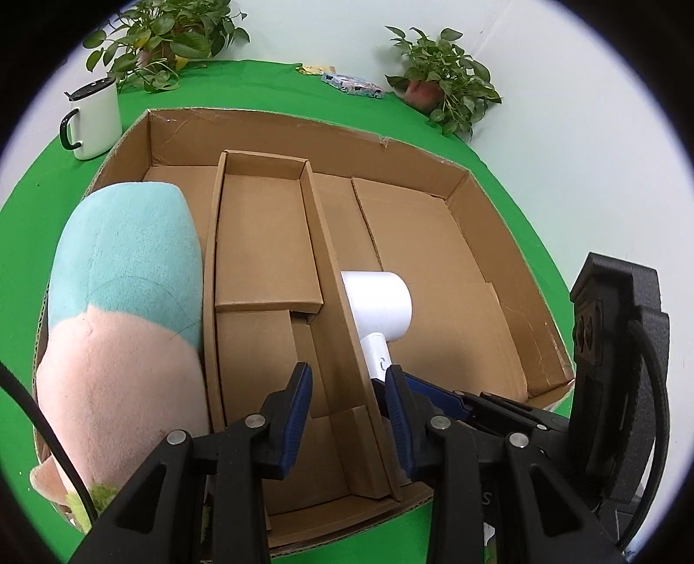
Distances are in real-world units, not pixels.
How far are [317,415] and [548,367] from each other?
275 millimetres

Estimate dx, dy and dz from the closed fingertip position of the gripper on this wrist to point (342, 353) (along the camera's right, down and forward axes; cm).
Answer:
(-0.4, -0.3, 2.4)

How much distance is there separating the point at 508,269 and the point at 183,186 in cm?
41.0

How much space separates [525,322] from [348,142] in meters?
0.315

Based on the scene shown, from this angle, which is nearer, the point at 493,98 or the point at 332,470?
the point at 332,470

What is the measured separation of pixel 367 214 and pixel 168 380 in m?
0.280

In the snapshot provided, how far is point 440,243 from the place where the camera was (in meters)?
0.338

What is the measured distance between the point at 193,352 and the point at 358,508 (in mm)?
110

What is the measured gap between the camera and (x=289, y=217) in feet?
0.651

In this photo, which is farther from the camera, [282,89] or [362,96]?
[362,96]

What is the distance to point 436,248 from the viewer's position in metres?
0.329

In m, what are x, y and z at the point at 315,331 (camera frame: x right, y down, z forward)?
(-0.024, 0.022, 0.187)

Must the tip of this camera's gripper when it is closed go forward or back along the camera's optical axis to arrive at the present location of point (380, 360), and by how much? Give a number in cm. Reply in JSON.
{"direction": "forward", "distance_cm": 4.3}

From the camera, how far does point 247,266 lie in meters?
0.164

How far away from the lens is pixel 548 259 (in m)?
0.563

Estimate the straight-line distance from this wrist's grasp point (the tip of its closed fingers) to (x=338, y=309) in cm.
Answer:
4.3

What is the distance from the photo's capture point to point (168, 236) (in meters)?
0.099

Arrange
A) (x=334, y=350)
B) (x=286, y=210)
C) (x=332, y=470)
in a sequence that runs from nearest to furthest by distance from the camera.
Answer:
(x=332, y=470)
(x=334, y=350)
(x=286, y=210)

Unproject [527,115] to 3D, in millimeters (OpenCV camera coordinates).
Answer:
(576, -593, 558)

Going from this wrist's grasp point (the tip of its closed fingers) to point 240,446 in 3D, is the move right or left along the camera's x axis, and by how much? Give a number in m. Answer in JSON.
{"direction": "left", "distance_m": 0.031}

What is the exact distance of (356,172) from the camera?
32.9 centimetres

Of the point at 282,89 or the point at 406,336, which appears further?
the point at 282,89

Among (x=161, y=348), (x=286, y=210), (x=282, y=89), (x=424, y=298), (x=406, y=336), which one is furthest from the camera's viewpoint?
(x=282, y=89)

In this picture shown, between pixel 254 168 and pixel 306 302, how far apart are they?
0.428 ft

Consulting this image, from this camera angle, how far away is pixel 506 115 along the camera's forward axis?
0.633 metres

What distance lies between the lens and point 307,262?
0.604 ft

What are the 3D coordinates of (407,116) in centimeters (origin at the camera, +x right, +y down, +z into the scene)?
(19.0, -59.3, 70.0)
